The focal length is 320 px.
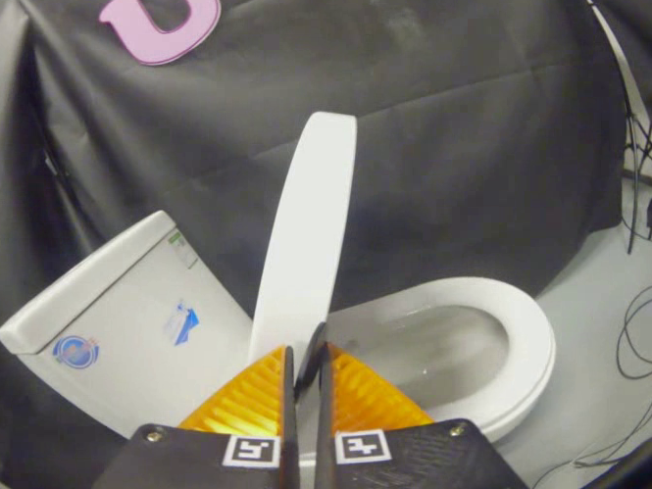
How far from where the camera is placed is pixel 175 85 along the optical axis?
23.09 inches

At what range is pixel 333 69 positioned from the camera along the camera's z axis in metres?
0.556

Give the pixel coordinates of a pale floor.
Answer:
(589, 322)

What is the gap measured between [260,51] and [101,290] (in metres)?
0.589

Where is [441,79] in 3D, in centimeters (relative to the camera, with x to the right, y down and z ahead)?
(24.3, -37.8, 54.4)

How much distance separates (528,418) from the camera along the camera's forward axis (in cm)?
50.9

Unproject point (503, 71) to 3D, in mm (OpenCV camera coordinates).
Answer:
(385, -408, 506)

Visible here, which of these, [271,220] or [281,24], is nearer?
[281,24]

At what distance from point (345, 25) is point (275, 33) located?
0.475 ft

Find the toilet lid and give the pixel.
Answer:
[305,234]

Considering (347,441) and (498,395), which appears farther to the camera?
(498,395)

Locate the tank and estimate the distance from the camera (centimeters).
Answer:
[127, 313], 32.7 centimeters

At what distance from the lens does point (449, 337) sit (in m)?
0.476

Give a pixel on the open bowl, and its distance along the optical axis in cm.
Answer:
(441, 352), 47.2 cm

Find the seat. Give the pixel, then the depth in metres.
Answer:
(530, 332), 0.345 metres

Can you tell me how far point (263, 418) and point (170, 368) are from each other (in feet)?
1.115

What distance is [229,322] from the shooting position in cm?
50.1

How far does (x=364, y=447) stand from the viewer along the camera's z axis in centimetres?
6.8

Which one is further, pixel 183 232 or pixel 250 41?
pixel 183 232

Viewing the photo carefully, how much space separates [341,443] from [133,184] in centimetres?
81.4

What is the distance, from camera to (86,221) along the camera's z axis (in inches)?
24.34

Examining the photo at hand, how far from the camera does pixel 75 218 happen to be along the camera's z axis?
1.942 feet
